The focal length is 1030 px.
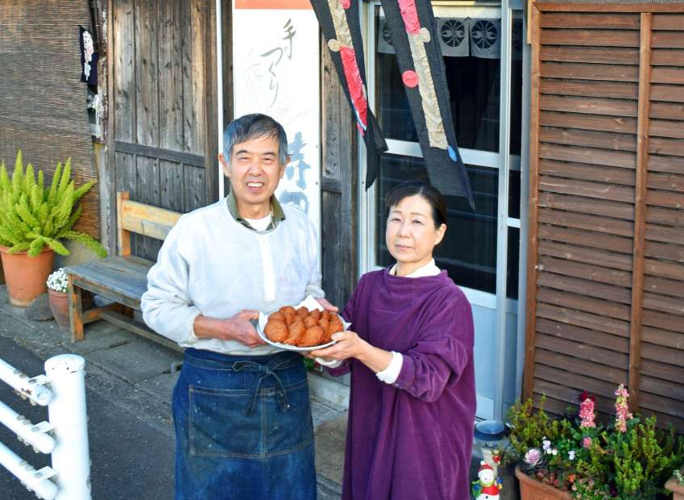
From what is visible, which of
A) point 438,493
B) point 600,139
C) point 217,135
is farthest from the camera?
point 217,135

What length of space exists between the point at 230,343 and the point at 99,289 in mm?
4138

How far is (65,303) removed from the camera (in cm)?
845

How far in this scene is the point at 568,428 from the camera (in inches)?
193

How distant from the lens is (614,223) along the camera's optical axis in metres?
4.74

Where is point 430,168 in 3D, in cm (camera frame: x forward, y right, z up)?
(509, 44, 40)

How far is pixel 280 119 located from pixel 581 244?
7.85ft

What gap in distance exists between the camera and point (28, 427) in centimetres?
401

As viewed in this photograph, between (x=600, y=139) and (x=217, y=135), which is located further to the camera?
(x=217, y=135)

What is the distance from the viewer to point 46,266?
9023 millimetres

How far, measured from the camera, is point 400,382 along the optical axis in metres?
3.43

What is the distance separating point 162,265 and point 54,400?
686 mm

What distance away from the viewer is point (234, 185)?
385cm

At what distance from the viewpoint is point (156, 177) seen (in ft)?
26.7

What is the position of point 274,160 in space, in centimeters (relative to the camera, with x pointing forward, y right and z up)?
(385, -25, 33)

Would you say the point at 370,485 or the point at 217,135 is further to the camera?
the point at 217,135

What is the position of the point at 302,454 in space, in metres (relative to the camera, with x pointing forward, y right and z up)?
(4.11, -0.16, -0.81)

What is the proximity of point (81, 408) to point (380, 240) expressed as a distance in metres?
2.79

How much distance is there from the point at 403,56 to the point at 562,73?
767 mm

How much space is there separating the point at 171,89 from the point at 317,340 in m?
4.70

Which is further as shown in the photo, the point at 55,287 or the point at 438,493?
the point at 55,287

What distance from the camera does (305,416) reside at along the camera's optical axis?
4.14m

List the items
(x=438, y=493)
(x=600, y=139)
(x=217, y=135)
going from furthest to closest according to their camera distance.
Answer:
(x=217, y=135)
(x=600, y=139)
(x=438, y=493)
